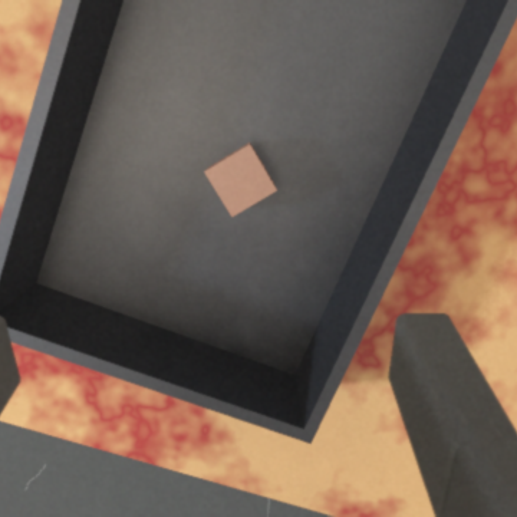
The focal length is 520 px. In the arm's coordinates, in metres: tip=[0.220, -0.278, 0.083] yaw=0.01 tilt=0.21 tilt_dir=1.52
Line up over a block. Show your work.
Block: at (240, 180)
Spot straight below the gripper: (230, 218)
Offset right in the picture: about 0.004 m
Offset up in the picture: about 0.018 m
Picture right, in the arm's axes = (cos(yaw), sin(yaw)) = (cos(0.01), sin(0.01)) = (1.000, 0.010)
Picture up, in the arm's axes = (-sin(yaw), cos(yaw)) = (-0.010, 1.000)
Move = offset right * picture right + offset up * picture up = 0.004 * (1.000, 0.010) + 0.018 * (-0.010, 1.000) = (0.004, 0.018) m
New position = tip + move = (0.220, -0.278) + (0.004, 0.018) = (0.224, -0.260) m
Distance to move = sqrt(0.004^2 + 0.018^2) = 0.018 m
Lined up to begin with (within 0.02 m)? 0.018 < 0.02, so yes
